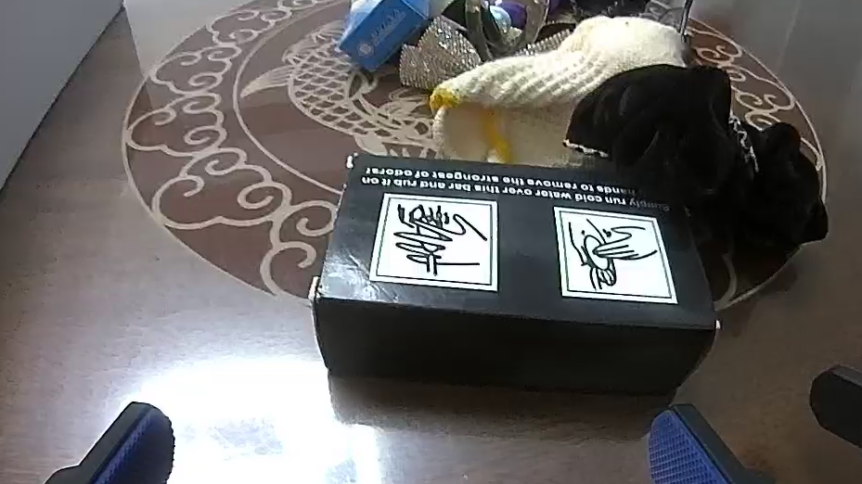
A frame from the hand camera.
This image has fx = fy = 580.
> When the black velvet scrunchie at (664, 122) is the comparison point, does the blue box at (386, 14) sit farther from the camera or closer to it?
farther
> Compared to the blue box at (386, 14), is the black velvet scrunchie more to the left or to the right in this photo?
right
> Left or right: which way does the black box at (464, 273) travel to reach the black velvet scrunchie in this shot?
right
